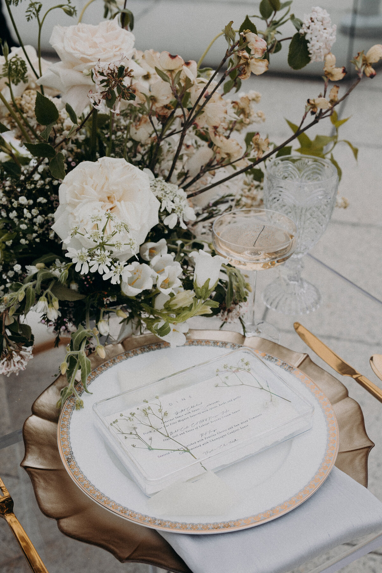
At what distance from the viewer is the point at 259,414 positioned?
51 cm

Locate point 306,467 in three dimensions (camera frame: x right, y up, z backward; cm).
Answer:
(10, -16, -46)

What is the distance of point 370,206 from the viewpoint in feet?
5.31

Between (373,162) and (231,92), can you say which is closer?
(373,162)

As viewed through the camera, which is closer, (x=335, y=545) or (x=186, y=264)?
(x=335, y=545)

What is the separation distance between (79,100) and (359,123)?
7.91 feet

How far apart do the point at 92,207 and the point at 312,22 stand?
15.6 inches

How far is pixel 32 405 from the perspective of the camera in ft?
1.77

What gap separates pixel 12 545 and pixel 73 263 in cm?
32

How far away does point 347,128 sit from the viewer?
2680mm

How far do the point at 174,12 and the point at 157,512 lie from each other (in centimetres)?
360

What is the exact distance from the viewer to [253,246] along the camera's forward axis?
68 cm

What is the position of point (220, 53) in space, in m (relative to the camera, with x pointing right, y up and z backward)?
(0.19, 1.52, -3.36)

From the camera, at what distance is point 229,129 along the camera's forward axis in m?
0.82

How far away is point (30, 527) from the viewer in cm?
54

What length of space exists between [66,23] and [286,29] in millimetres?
1578

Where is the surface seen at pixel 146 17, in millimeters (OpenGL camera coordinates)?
(-308, 1851, -3545)

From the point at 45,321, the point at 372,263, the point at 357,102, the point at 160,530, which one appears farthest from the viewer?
the point at 357,102

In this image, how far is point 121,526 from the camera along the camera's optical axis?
1.43ft

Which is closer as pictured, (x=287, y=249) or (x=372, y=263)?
(x=287, y=249)

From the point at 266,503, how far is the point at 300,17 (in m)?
3.16

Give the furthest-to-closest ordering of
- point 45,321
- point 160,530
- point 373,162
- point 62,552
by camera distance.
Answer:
1. point 373,162
2. point 45,321
3. point 62,552
4. point 160,530

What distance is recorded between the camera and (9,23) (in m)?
3.55
